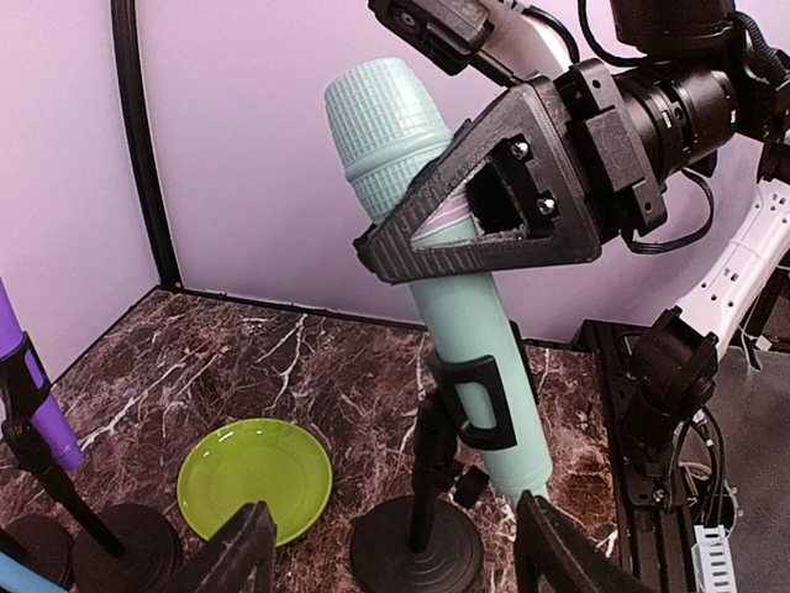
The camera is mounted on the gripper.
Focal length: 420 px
1. A box must be placed so both the microphone at pixel x=388, y=129 and the mic at pixel x=29, y=386 are to its left in the image. Which one should it sit just beside, the mic at pixel x=29, y=386 or the microphone at pixel x=388, y=129?
the microphone
2. Swinging the camera to the left, is the mic at pixel x=29, y=386 lost from view later or earlier than the middle of the current shot?
later
3. Would the microphone at pixel x=388, y=129 need a longer hook than the mic at pixel x=29, y=386 to pull it in to the camera?
no
